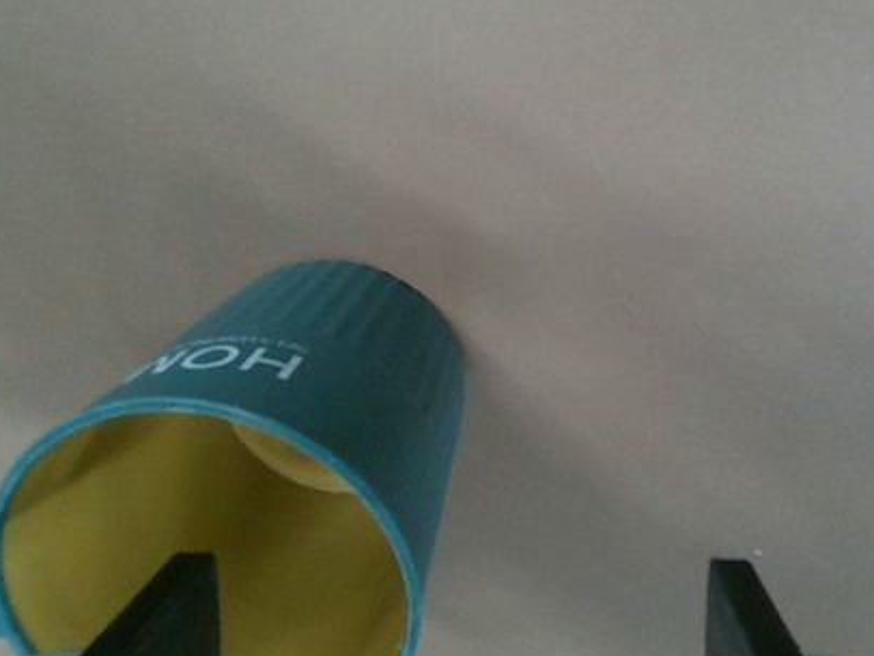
fingertip plane to the teal cup - 7.5 centimeters
the teal cup lateral position vs fingertips - left: 7.4 centimeters
